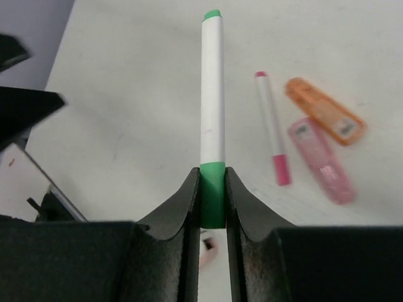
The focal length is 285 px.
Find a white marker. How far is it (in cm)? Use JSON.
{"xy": [213, 94], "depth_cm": 14.2}
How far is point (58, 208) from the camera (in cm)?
47.2
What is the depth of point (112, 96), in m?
0.43
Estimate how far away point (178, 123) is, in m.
0.36
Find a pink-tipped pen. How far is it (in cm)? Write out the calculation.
Pixel: (271, 129)
Edge pixels: (260, 71), (285, 184)
Span in the image = √((285 − 260)² + (184 − 71)²) = 116 px
True span ≈ 12.3 cm
Distance = focal length × true span ÷ span in the image = 285 × 12.3 ÷ 116 = 30.2 cm
